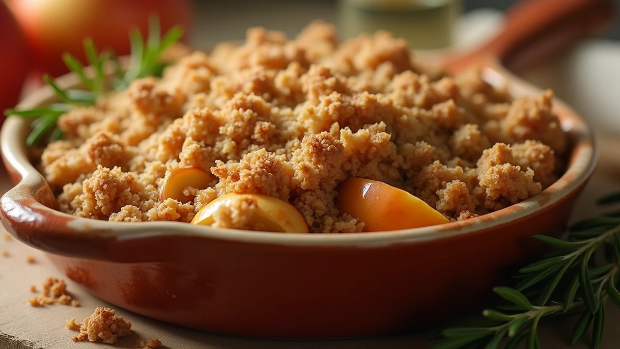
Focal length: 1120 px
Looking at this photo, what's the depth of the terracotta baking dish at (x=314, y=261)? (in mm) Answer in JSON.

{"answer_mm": 380}

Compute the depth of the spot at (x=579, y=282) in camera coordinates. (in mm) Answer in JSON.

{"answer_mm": 419}

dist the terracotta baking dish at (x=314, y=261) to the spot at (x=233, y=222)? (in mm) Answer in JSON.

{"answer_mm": 32}

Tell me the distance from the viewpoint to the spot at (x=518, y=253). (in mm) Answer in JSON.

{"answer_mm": 414}

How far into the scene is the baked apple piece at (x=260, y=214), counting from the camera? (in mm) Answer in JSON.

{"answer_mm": 395}

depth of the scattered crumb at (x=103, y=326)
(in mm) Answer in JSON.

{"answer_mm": 416}

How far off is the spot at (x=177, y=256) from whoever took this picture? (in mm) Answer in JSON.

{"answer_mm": 386}

